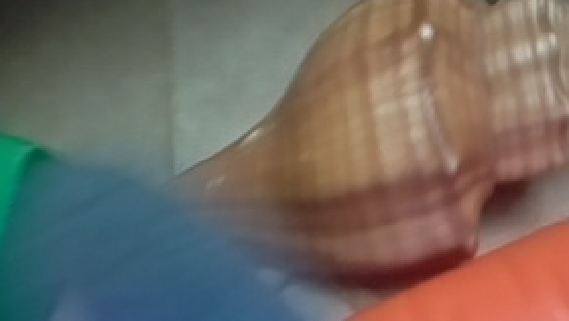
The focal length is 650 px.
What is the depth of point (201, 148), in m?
0.102
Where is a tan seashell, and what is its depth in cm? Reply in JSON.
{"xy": [438, 95], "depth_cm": 7.0}
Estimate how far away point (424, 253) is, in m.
0.077
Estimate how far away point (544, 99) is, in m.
0.072
